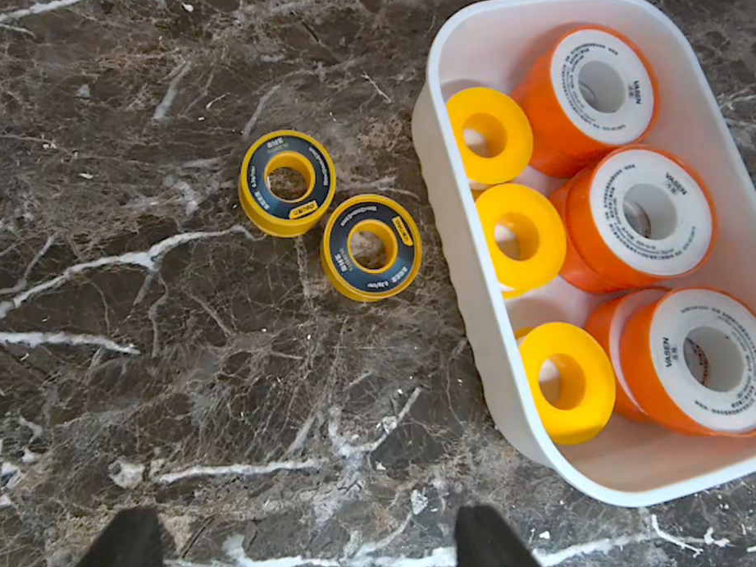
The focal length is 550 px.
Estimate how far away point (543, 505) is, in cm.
30.1
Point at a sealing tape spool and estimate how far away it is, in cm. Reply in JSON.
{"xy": [285, 216], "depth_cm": 30.6}
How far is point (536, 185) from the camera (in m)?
0.35
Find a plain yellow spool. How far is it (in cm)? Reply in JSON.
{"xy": [575, 418], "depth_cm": 28.8}
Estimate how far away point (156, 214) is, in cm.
31.3
